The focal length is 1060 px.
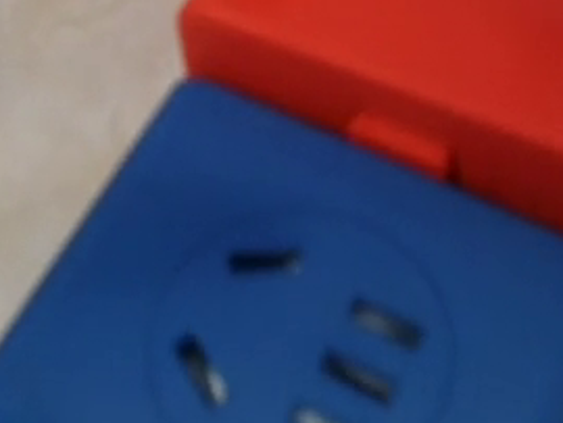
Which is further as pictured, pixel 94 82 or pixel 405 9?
pixel 94 82

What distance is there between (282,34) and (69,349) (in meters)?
0.040

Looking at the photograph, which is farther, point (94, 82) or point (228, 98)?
point (94, 82)

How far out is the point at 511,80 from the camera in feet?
0.359

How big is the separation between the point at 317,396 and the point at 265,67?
0.037 metres

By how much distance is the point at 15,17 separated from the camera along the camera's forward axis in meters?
0.200

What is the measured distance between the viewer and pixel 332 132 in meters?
0.120

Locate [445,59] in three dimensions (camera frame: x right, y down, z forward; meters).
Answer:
(0.017, -0.016, 0.111)

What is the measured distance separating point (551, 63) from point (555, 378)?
33mm

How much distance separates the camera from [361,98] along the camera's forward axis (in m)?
0.114

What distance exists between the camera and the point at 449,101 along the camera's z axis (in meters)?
0.109

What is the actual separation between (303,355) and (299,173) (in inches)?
0.82

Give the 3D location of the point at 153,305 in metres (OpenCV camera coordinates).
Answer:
(-0.013, 0.010, 0.110)

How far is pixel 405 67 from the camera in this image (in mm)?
111

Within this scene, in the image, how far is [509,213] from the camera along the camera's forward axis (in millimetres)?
113

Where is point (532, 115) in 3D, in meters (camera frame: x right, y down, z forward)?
(0.026, -0.010, 0.107)

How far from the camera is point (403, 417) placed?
0.338 ft

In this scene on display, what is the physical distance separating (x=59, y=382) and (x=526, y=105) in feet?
0.182

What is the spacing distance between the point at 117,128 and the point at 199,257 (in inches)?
3.22

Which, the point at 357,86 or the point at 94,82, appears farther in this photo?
the point at 94,82

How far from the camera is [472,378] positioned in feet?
0.344
